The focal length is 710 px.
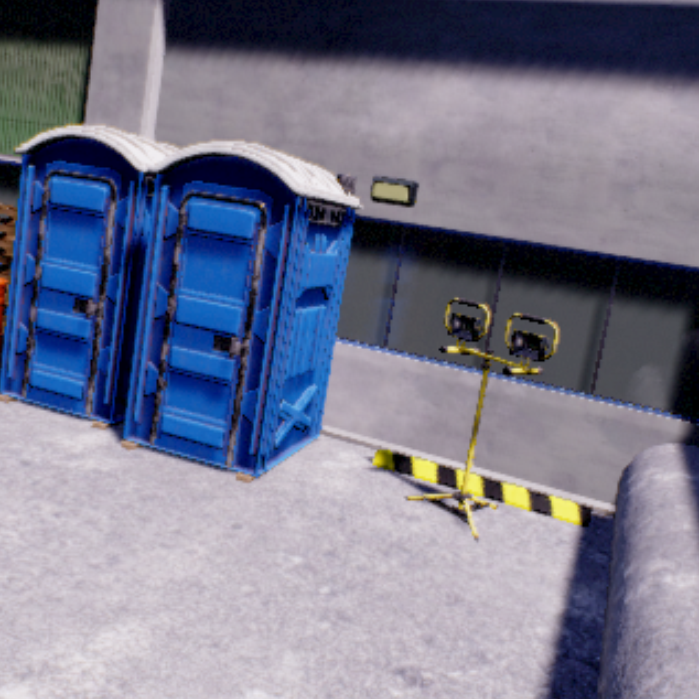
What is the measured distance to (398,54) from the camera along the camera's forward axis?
7.64 m

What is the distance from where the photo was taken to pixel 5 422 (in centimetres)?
697

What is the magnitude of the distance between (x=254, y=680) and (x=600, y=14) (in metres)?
6.61

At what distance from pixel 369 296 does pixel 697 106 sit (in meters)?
3.86

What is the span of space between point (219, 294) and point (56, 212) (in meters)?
2.19

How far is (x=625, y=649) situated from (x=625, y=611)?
1.33 ft

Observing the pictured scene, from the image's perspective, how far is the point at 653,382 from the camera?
7.14 meters

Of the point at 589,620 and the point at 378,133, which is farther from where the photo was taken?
the point at 378,133

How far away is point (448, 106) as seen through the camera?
749 centimetres

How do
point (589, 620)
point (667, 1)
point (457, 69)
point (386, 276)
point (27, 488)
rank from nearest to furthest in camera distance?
1. point (589, 620)
2. point (27, 488)
3. point (667, 1)
4. point (457, 69)
5. point (386, 276)

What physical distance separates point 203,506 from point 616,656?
344 centimetres

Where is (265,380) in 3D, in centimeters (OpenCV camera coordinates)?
(-75, 26, 638)

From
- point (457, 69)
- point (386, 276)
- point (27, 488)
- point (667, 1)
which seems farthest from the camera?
point (386, 276)

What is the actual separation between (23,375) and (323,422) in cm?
335

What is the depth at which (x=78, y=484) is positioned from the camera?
5837mm

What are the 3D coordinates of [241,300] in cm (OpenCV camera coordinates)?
(-97, -46, 635)

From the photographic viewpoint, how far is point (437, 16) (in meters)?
7.43

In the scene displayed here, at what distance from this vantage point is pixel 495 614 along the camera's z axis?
16.0 ft

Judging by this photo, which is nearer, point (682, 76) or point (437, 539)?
point (437, 539)

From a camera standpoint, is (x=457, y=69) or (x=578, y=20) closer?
(x=578, y=20)

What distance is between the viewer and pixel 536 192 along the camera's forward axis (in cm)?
724

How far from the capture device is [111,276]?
708cm

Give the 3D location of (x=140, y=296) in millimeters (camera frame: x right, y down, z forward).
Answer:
(-2186, -573, 7346)
